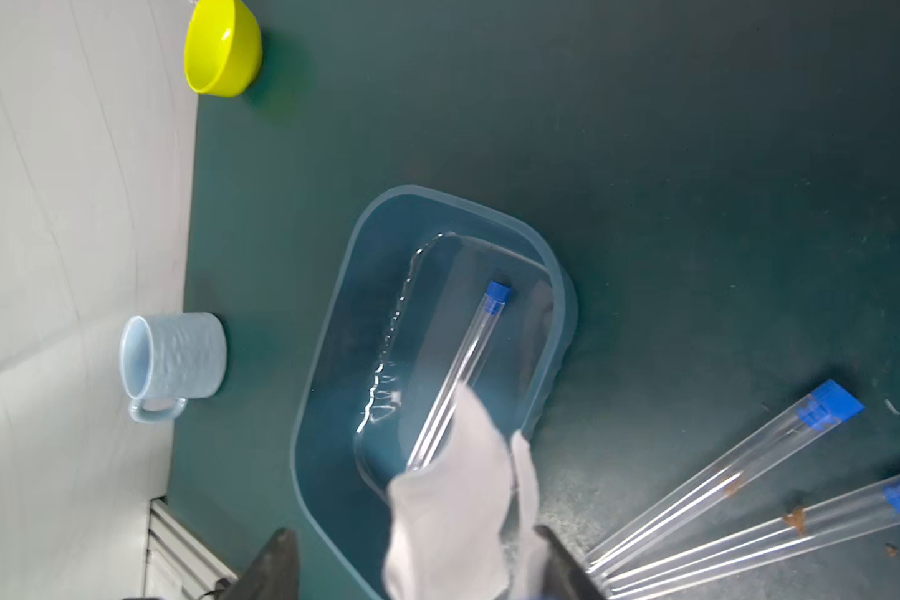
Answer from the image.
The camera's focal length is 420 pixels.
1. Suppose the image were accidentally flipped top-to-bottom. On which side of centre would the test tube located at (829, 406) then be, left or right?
right
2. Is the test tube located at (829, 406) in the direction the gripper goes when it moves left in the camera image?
no
